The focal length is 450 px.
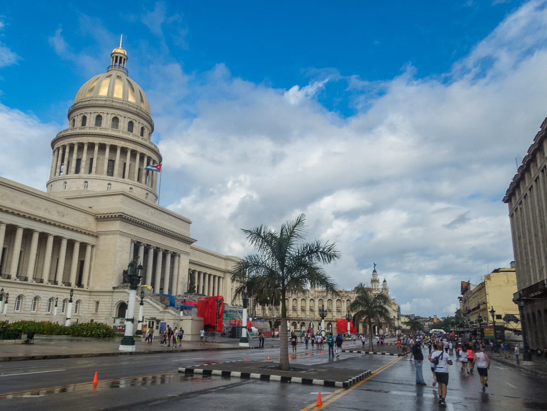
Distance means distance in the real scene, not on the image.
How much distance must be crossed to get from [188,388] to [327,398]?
3.75 metres

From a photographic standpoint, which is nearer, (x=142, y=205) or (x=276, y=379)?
(x=276, y=379)

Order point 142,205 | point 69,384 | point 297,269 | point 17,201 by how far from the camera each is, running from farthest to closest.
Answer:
point 142,205 → point 17,201 → point 297,269 → point 69,384

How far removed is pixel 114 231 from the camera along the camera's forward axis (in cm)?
5697

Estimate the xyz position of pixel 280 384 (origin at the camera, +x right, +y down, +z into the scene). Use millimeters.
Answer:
(235, 5662, 14220)

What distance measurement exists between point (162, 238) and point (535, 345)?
4836 cm

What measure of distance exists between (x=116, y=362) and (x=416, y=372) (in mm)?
12880

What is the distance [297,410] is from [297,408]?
0.25m

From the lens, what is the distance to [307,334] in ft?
170

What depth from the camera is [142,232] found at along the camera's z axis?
61103 mm

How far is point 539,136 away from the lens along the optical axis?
3526 cm

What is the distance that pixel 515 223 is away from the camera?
51101mm

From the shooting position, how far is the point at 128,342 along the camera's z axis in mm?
27535

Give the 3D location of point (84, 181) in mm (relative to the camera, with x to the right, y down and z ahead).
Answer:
(-30015, -3727, 71045)

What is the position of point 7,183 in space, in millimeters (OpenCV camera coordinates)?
(-27627, -2295, 46462)

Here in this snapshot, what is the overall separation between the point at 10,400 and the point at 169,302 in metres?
43.8

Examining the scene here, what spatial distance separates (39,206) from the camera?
165 ft

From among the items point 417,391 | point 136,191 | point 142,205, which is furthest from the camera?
point 136,191

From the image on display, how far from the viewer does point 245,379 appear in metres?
15.0

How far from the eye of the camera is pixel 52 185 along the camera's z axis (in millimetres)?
73079

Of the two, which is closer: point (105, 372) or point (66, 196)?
point (105, 372)

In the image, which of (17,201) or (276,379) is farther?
(17,201)

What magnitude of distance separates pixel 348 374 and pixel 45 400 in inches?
431
